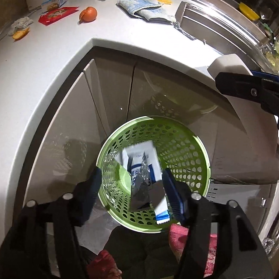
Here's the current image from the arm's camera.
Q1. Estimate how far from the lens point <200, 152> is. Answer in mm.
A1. 302 mm

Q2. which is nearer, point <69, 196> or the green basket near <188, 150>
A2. point <69, 196>

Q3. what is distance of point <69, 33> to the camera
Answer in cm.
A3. 14.7 cm

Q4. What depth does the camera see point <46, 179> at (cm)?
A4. 19.0 cm

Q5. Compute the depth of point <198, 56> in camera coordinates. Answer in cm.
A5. 16.5 cm

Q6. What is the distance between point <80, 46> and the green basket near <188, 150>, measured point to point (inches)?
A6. 13.5 in

